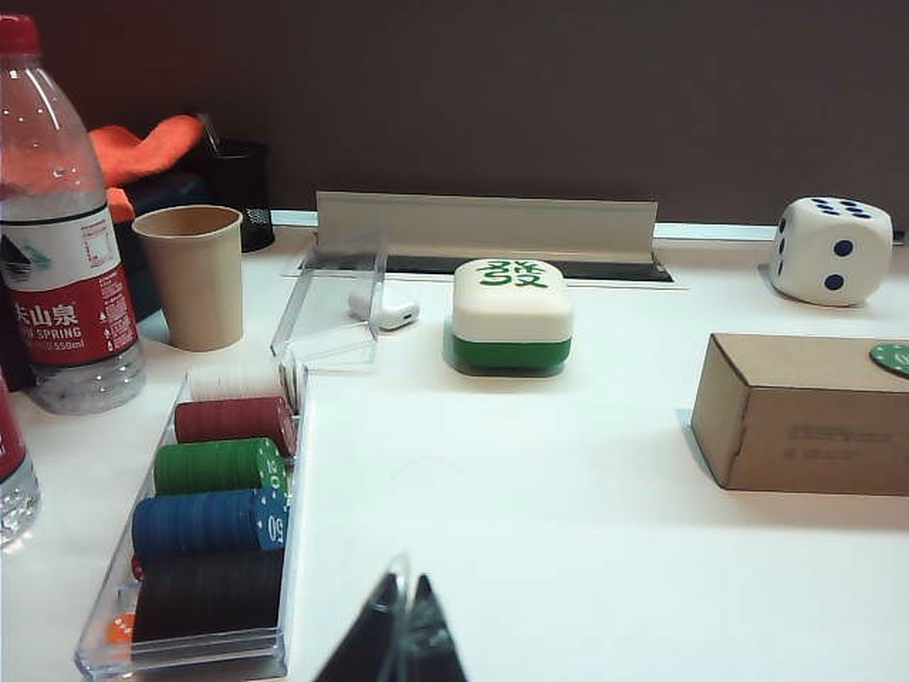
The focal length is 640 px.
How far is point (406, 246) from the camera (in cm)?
71.2
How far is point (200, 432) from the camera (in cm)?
34.3
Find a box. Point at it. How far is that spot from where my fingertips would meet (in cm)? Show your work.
Where the fingertips would meet: at (403, 601), depth ≈ 9.5 cm
Box: at (797, 412), depth ≈ 34.2 cm
Forward = object depth − fingertip depth = 34.2 − 9.5 = 24.7 cm
Right of the fingertips ≈ 18.4 cm
Down from the fingertips ≈ -0.1 cm
Straight-line distance = √(forward² + right² + down²) = √(24.7² + 18.4² + (-0.1)²) = 30.8 cm
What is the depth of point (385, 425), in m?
0.409
